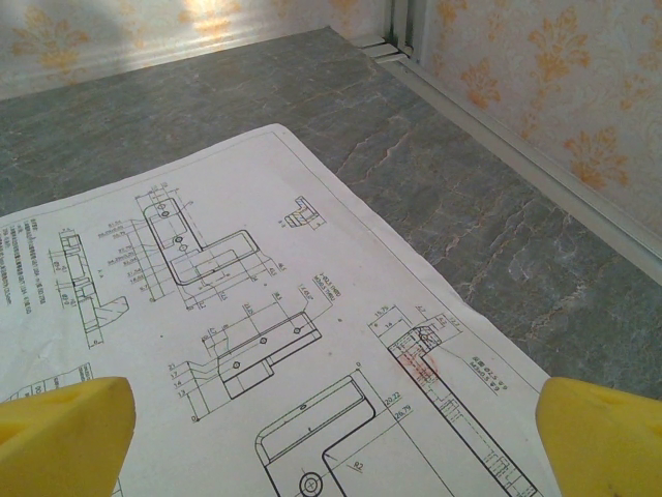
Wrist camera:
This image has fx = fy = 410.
Operator: Is the separation between the printed pages seen at x=239, y=312 and the tool tip below 59 mm? (Y/N)
Robot: N
